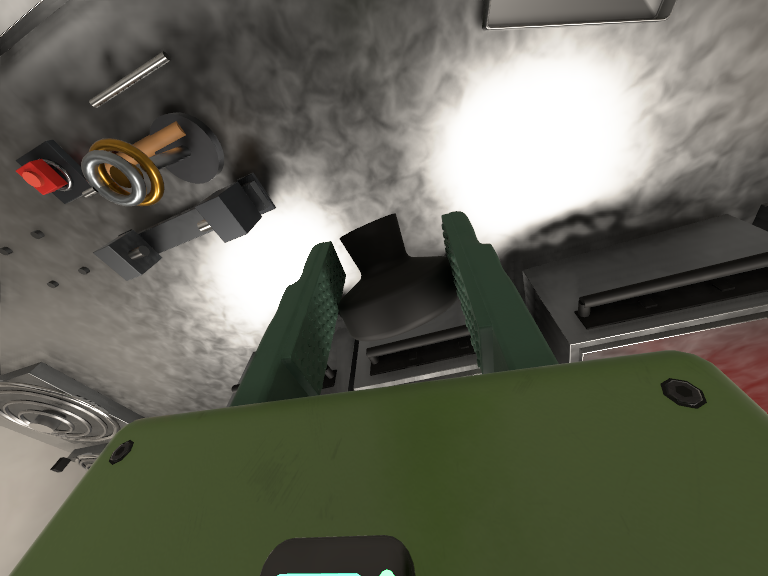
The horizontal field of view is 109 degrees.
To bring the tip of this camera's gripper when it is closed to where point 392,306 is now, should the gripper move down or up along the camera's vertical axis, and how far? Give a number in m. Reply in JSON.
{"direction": "down", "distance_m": 0.033}

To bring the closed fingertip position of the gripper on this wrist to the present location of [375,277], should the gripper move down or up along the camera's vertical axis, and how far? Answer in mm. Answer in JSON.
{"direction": "down", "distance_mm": 21}

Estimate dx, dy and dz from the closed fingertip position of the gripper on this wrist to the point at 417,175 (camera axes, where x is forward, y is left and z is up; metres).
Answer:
(0.556, -0.081, 0.258)

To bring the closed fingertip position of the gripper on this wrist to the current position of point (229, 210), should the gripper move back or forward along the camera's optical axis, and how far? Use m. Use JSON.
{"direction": "forward", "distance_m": 0.485}

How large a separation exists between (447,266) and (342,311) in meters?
0.048

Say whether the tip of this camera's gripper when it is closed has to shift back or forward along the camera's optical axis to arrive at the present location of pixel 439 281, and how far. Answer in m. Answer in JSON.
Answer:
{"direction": "back", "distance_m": 0.035}

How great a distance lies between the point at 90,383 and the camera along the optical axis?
1.342 m

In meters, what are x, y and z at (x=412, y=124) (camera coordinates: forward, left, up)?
(0.631, -0.065, 0.372)

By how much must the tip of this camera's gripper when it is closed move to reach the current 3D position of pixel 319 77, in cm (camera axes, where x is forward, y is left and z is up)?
(43.8, 13.8, 41.6)

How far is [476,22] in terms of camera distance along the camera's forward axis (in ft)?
1.718

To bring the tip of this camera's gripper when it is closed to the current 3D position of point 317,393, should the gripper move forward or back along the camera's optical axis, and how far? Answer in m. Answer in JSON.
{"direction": "back", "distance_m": 0.052}

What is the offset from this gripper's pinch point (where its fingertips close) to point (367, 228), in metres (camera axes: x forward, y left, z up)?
(-0.031, 0.010, -0.001)

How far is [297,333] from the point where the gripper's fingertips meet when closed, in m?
0.075

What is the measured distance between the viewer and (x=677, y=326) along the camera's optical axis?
59.0cm

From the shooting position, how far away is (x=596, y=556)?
28 mm

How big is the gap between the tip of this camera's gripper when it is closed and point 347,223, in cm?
67.0

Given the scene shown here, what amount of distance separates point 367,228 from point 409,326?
4.3 centimetres

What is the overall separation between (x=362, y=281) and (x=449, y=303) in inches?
1.52

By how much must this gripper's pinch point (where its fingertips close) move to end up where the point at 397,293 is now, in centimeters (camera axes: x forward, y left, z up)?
(-4.1, -0.2, -2.8)

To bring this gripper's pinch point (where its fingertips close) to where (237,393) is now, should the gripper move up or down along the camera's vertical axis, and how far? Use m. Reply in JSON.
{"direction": "down", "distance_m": 0.054}
